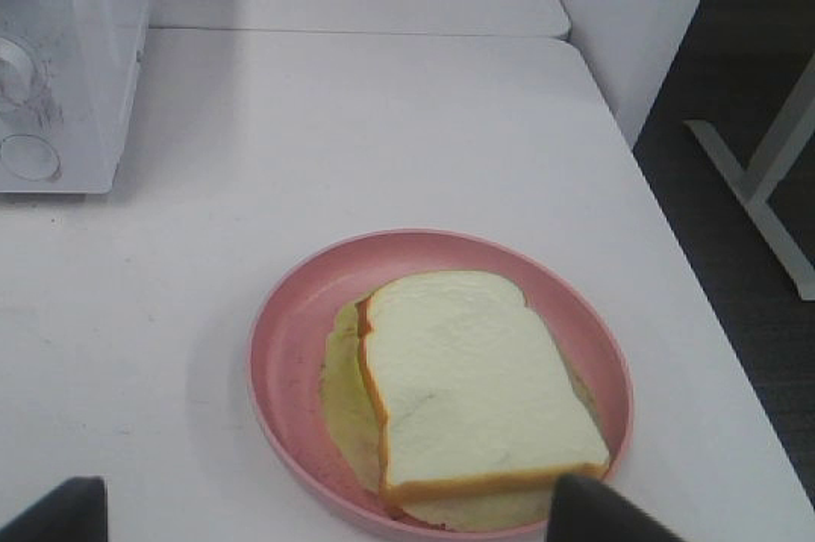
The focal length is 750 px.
Is the round button near (29, 158)'s width under 5.1 cm? Return JSON.
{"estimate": true}
How far away does the round button near (29, 158) sit from the point where this was shot (cm)? Return JSON.
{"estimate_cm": 48.1}
